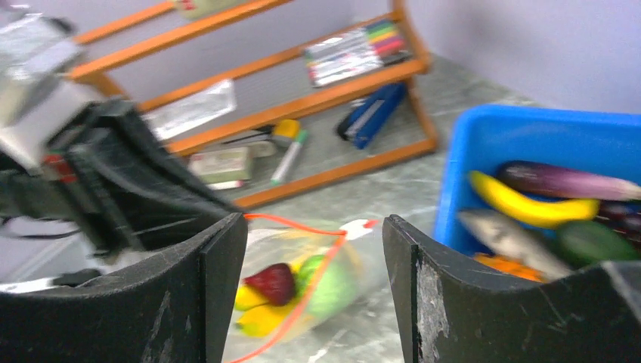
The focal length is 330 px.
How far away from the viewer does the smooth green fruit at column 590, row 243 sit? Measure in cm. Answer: 37.9
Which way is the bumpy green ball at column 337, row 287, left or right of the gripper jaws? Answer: right
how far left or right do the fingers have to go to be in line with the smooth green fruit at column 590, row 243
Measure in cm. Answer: 31.4 to the right
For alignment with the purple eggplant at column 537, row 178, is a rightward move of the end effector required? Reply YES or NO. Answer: YES.
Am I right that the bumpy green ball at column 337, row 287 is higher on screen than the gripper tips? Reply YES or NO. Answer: NO.
